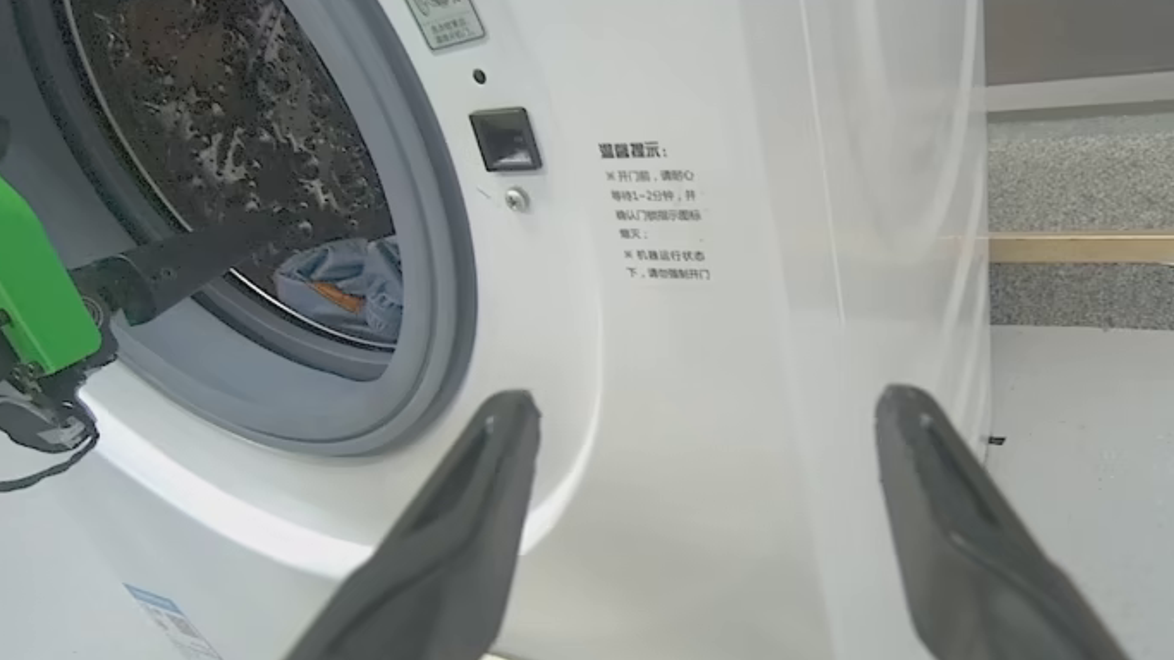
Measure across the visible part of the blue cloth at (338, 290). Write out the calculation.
Physical size ≈ 5.6 cm
Edge pixels: (336, 241), (340, 330)
Size in pixels = sqrt((340 - 336)^2 + (330 - 241)^2) = 89 px
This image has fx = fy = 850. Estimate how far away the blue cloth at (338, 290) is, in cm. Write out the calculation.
Distance from the camera = focal length * physical size / size in pixels = 850 * 5.6 / 89 = 53.5 cm
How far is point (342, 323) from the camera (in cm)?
50.6
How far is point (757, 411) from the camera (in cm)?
29.6
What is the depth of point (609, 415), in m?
0.324
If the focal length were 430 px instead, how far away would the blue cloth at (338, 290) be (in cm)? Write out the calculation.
Distance from the camera = focal length * physical size / size in pixels = 430 * 5.6 / 89 = 27.1 cm
